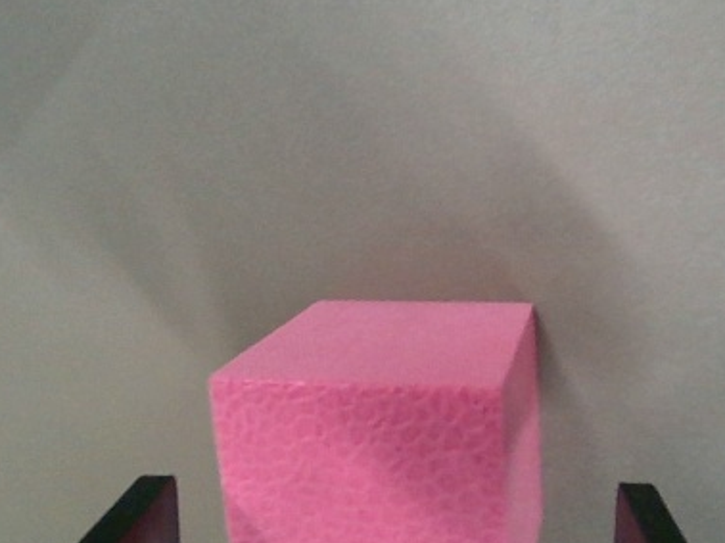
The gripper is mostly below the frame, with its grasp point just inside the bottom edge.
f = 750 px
What move in the plane perpendicular to the gripper's axis makes the tool tip face the red block at [384, 482] head-on (inches)? Left: 0.1 in; up: 0.7 in.
Please tell me the depth of the red block at [384, 482] as seen from the camera. Use inches. 5.7 in.
